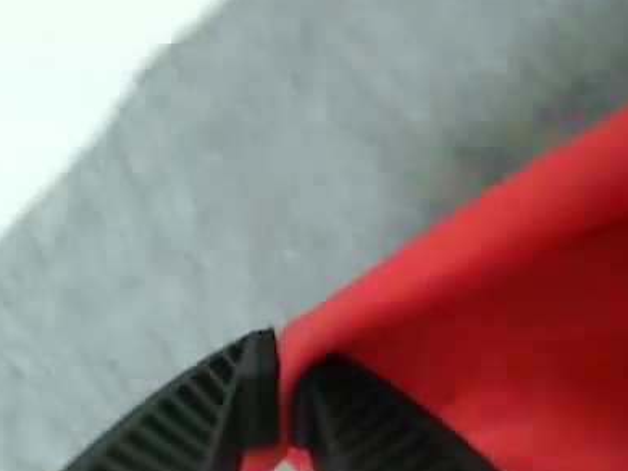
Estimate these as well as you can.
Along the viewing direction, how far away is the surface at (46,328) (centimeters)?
28.7

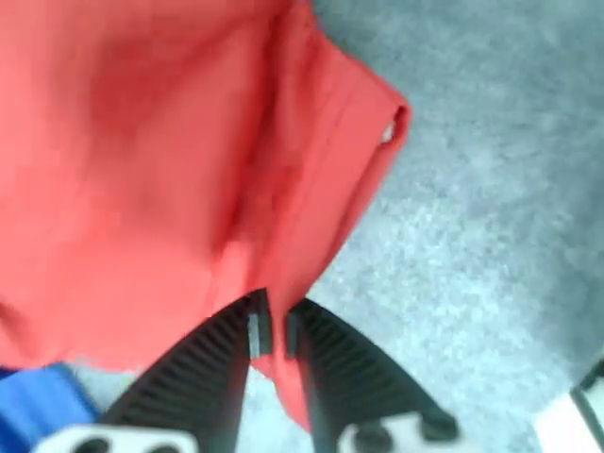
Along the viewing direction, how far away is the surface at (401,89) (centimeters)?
13.1

